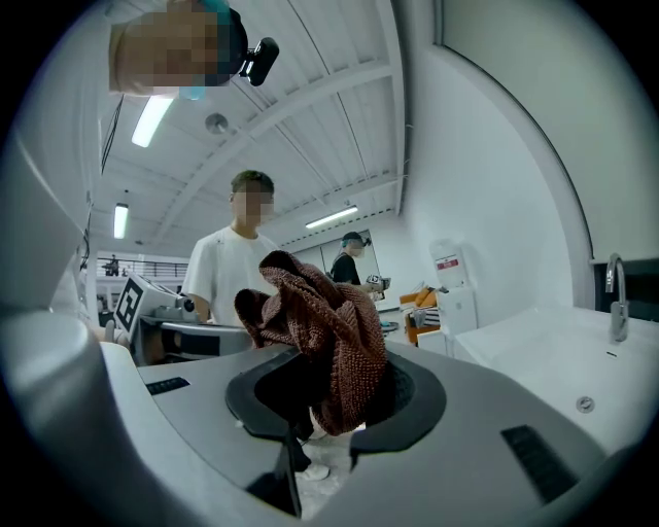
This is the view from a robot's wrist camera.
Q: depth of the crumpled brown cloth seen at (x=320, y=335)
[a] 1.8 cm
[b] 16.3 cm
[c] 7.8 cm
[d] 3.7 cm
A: c
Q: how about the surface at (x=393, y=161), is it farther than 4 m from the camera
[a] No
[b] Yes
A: a
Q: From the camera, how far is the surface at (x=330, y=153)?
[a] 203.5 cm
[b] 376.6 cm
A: a
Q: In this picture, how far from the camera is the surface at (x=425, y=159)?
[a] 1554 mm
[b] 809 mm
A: a
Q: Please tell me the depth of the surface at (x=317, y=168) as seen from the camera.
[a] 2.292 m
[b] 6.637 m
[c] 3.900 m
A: a
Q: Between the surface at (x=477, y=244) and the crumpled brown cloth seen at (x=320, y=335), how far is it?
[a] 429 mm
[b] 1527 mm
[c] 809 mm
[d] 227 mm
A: b
